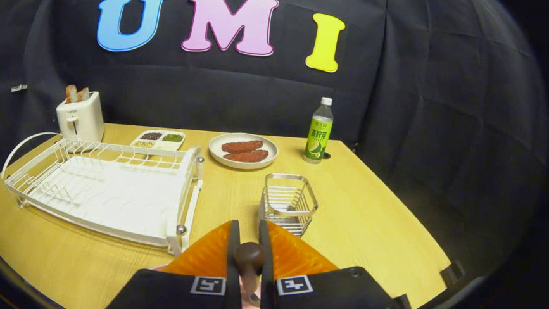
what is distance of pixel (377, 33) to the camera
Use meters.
Approximately 0.758 meters.
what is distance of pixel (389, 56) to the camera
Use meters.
Approximately 0.792 meters.
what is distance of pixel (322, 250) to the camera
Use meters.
Approximately 0.315 meters.
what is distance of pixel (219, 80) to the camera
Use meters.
Approximately 0.691 meters.
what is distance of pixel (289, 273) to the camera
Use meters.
Approximately 0.082 meters.
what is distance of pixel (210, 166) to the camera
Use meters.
Approximately 0.524 meters.
